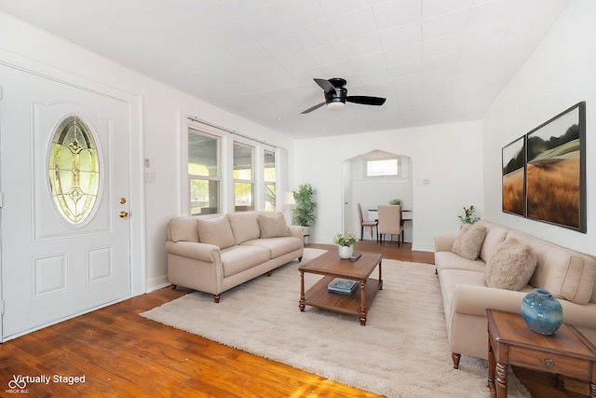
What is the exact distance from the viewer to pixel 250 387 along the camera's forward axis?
67.2 inches

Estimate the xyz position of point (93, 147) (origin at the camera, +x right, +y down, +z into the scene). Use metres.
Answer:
(-2.19, -0.55, 2.89)

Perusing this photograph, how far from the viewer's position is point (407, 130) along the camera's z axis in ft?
19.5

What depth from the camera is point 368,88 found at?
3703mm

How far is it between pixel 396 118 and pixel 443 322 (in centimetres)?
385

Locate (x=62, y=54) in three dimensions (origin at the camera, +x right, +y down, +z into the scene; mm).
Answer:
(-2286, -1403, 2621)

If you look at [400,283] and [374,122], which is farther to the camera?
[374,122]

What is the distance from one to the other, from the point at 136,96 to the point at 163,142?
0.62 m

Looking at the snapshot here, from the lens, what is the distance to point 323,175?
22.5ft

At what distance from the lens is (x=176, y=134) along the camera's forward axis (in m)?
3.84

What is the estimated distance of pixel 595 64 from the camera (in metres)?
1.75

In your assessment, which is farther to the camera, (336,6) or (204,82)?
(204,82)

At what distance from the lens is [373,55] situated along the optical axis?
2.87 m

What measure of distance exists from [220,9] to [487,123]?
4.77 m

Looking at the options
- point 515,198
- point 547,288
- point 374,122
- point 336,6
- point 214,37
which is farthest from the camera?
point 374,122

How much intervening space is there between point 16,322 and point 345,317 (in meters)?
2.89

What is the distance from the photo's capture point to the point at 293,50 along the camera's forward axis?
9.09ft

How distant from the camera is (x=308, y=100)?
418 cm

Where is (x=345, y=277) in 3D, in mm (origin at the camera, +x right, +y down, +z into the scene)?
(454, 755, 2604)

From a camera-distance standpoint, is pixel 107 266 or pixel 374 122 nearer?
pixel 107 266

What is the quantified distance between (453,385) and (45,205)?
140 inches

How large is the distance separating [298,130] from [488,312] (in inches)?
200

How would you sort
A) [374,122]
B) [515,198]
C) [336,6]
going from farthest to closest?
[374,122], [515,198], [336,6]
